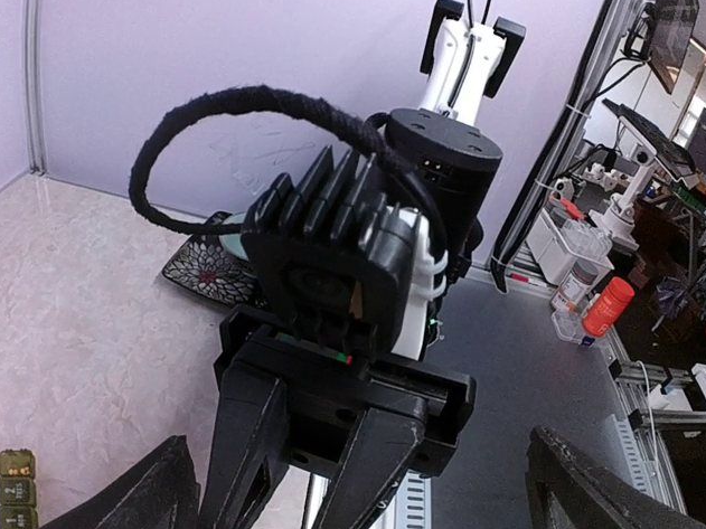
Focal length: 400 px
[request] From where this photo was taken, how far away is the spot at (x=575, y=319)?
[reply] Roughly 667 mm.
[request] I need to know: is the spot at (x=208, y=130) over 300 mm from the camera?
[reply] Yes.
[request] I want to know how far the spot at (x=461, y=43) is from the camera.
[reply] Roughly 302 mm.
